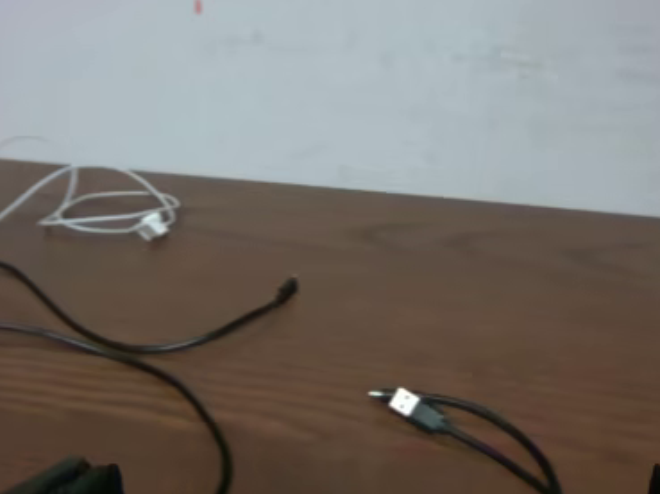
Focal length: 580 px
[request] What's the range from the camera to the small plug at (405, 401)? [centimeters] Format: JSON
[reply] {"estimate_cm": 33.1}
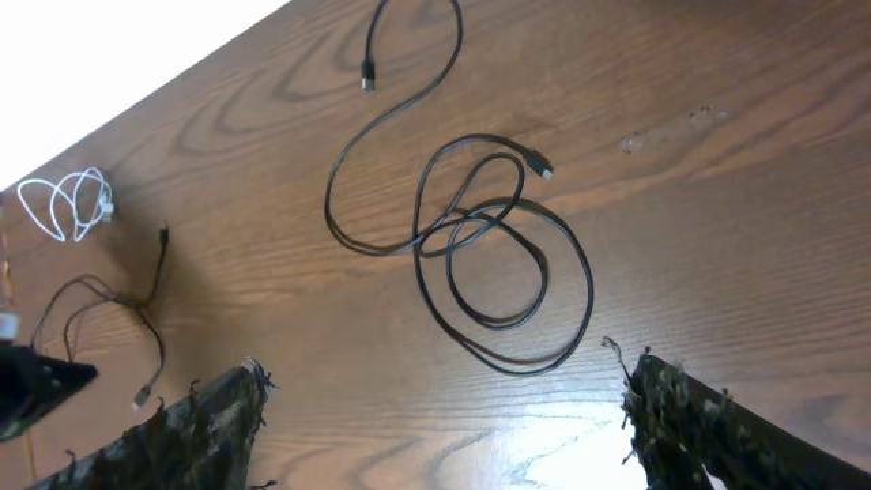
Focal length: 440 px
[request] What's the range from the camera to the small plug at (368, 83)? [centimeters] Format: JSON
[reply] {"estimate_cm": 47.8}
